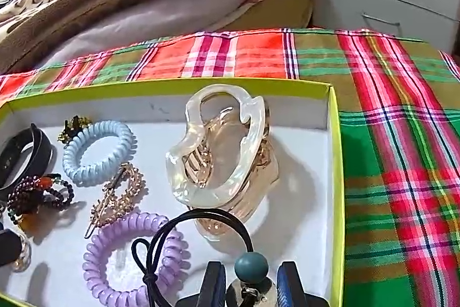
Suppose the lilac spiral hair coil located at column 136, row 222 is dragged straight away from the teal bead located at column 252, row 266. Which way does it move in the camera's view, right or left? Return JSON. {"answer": "left"}
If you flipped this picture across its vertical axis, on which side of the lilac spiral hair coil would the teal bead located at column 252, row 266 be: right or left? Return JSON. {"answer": "left"}
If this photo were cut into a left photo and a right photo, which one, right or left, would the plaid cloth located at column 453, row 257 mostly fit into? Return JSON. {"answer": "right"}
